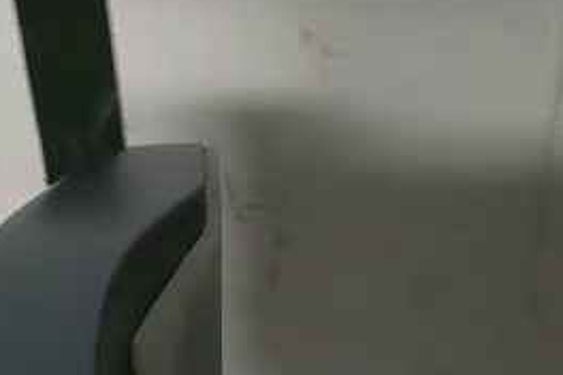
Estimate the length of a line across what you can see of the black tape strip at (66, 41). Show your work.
Actual size ≈ 1.9 cm
Edges: (23, 47), (110, 36)
Apparent size = √((110 − 23)² + (47 − 36)²) = 88 px
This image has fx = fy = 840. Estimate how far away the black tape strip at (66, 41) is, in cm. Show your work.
Distance from the camera = focal length × actual size ÷ apparent size = 840 × 1.9 ÷ 88 = 18.1 cm
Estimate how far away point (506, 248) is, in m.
0.191
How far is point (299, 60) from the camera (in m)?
0.175
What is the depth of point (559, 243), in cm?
18.9
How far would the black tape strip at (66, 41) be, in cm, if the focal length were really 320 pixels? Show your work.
Distance from the camera = focal length × actual size ÷ apparent size = 320 × 1.9 ÷ 88 = 6.9 cm
